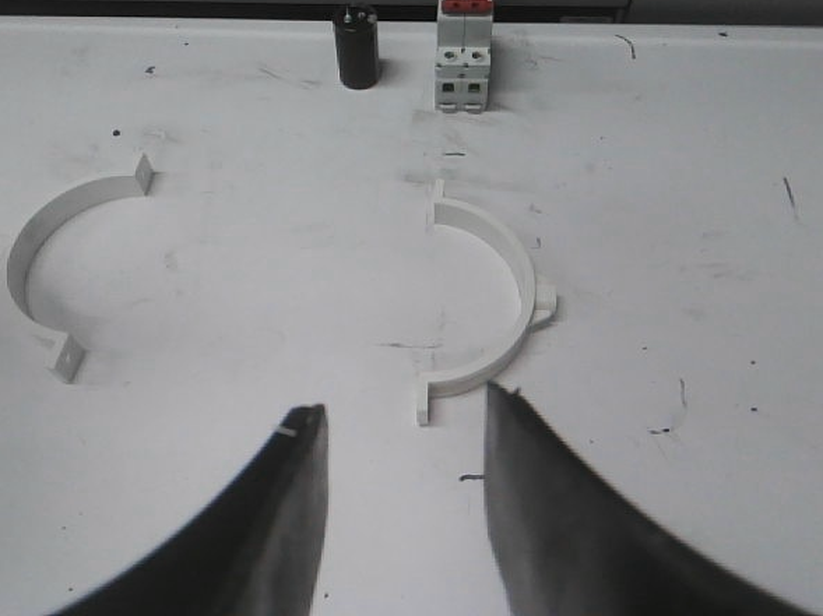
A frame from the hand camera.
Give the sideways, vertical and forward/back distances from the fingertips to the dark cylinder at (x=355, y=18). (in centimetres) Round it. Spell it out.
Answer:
Left by three centimetres; up by six centimetres; forward by thirty-nine centimetres.
